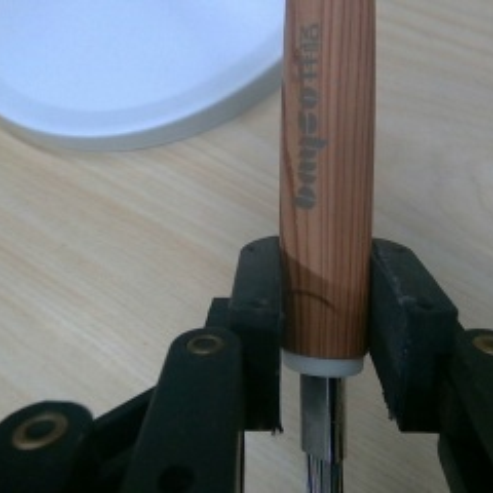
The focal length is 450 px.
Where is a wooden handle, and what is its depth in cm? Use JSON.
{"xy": [327, 134], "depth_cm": 8.5}
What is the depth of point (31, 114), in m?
0.185
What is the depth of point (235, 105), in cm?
17.1
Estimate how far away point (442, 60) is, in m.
0.162
